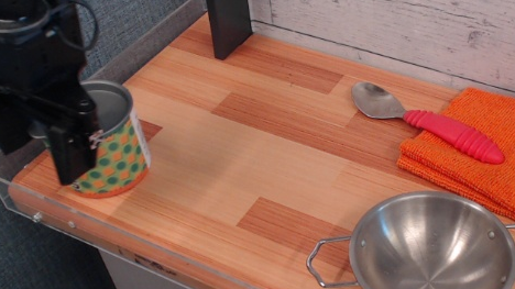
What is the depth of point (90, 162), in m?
0.43
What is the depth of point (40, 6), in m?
0.37
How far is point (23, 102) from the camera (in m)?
0.41
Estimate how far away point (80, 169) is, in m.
0.43
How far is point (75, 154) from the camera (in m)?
0.42
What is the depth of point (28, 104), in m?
0.41
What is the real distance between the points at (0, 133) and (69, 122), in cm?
7.3
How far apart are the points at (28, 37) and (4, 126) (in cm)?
8.7
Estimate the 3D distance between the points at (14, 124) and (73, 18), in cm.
9.3
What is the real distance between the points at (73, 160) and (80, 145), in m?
0.01
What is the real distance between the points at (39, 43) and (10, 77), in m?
0.03
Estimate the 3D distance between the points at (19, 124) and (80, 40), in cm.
8.2
